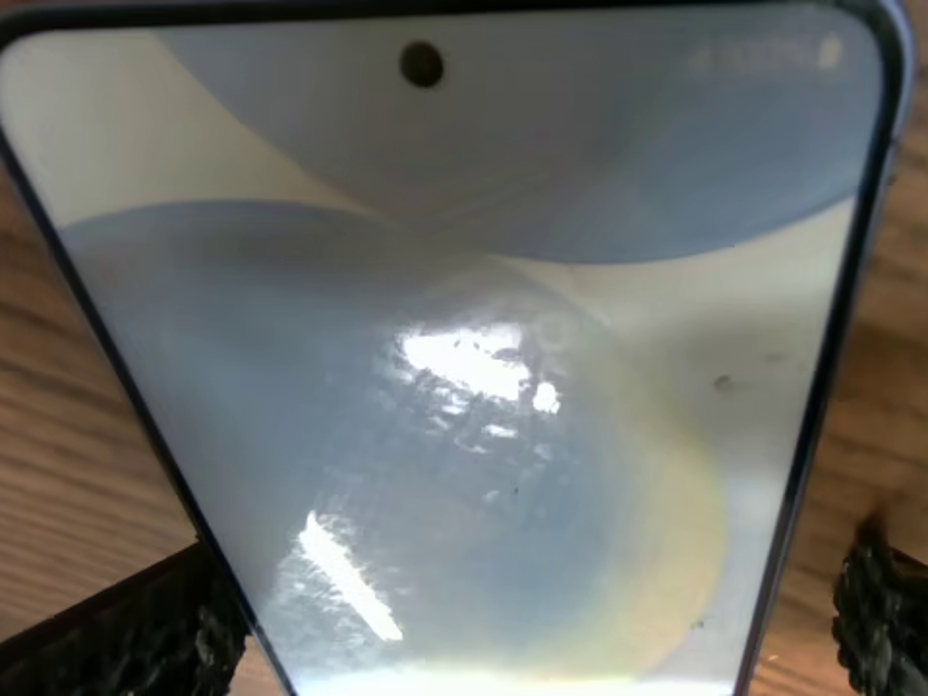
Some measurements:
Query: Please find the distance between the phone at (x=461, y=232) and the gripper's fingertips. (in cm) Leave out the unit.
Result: 5.6
